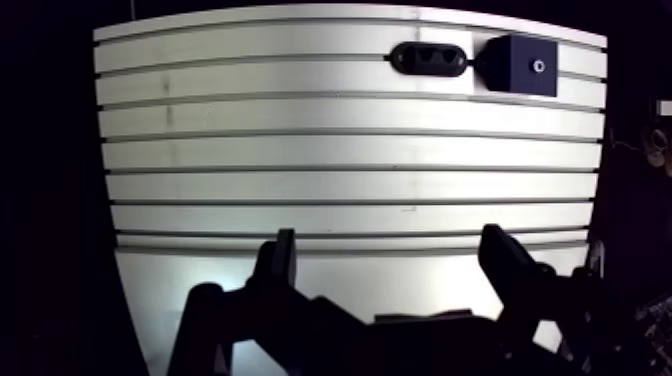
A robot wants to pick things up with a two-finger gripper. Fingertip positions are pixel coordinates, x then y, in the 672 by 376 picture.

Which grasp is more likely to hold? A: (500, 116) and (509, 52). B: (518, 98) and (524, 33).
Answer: B

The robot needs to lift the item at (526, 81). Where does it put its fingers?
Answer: [[519, 99], [520, 32]]

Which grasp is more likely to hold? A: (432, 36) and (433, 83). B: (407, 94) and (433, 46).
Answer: A

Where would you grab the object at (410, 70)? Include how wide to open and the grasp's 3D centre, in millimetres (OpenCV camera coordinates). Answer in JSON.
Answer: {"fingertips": [[422, 87], [438, 33]], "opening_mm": 79, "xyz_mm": [145, -175, 474]}

